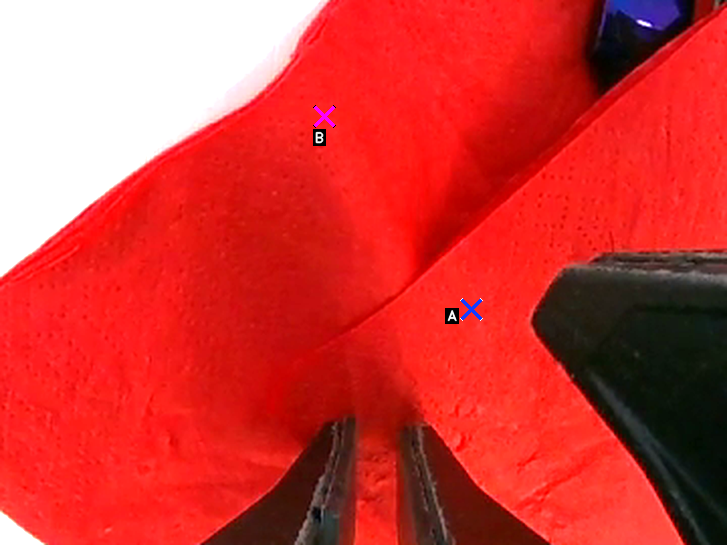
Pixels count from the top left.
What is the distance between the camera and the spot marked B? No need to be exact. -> 13 cm
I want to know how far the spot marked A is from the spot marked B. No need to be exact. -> 4 cm
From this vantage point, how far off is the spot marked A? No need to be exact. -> 15 cm
